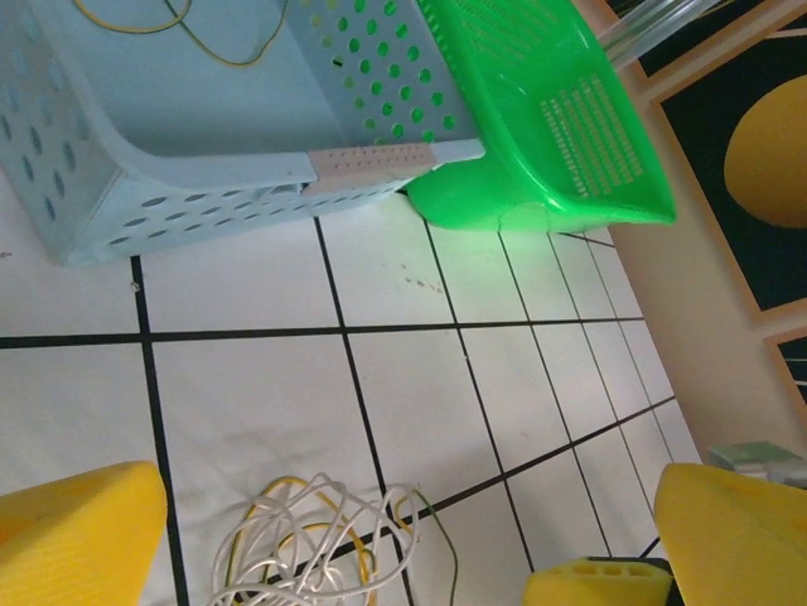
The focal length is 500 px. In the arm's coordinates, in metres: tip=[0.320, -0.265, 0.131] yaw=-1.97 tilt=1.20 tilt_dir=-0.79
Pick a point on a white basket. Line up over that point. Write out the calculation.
White basket: at (265, 129)
Spot straight below the gripper: (155, 545)
Error right in the image ~ 0.000 m
Error up in the image ~ 0.207 m
Image right, in the arm's axes = (cos(yaw), sin(yaw)) = (cos(-1.97), sin(-1.97)) = (-0.389, -0.921)
Image up, in the arm's axes = (-sin(yaw), cos(yaw)) = (0.921, -0.389)
Move = error right * image right + error up * image up = 0.000 * (-0.389, -0.921) + 0.207 * (0.921, -0.389) = (0.191, -0.081) m
Goal = tip + move = (0.320, -0.265) + (0.191, -0.081) = (0.511, -0.346) m
Distance to move = sqrt(0.191**2 + (-0.081)**2) = 0.207 m
Already lined up (within 0.02 m)? 0.207 >= 0.02, so no
